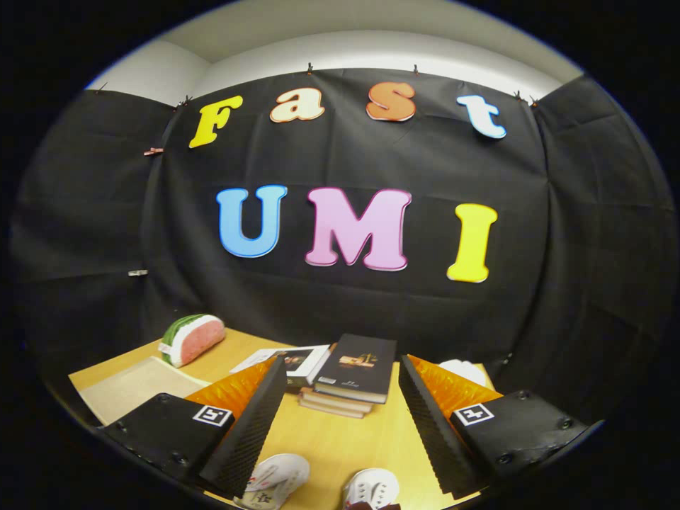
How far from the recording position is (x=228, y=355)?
634 mm

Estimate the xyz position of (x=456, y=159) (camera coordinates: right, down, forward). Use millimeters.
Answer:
(408, -397, 686)

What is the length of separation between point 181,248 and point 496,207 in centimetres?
131.5

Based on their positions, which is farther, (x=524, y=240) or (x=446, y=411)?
(x=524, y=240)

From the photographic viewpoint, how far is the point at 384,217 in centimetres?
75.5

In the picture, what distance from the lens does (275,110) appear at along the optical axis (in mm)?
780

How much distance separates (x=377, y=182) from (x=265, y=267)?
1.752 feet

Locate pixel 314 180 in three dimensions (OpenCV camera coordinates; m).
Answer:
(-0.092, -0.300, 0.781)

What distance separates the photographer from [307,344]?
84.1 centimetres

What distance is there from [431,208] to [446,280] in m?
0.286

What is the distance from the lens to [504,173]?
2.153 ft

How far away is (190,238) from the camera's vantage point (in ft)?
2.846

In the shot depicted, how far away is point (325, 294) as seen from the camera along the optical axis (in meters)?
0.812

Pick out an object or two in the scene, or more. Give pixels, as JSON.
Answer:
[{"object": "pale mat", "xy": [129, 389]}]

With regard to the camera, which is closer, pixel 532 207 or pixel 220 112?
pixel 532 207

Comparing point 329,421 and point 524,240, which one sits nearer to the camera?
point 329,421

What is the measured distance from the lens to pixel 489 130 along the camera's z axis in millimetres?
641

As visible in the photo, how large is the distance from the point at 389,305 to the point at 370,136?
69.6 centimetres
